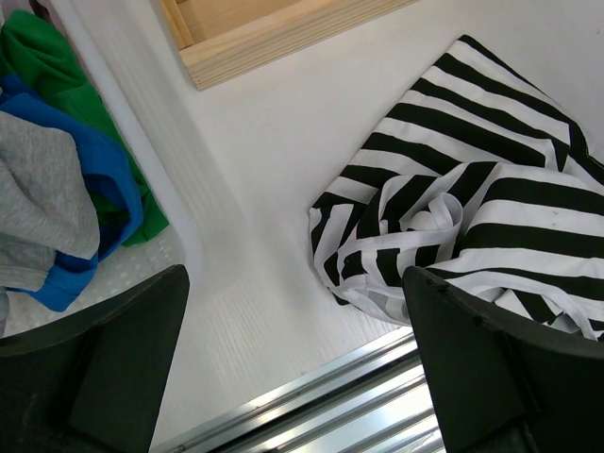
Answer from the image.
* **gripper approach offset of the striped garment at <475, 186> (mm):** 154
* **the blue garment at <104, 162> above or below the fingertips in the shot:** above
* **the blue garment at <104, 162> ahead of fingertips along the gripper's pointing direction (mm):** 130
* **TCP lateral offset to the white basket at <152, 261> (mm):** left by 145
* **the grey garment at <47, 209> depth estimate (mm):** 236
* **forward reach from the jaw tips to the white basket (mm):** 124
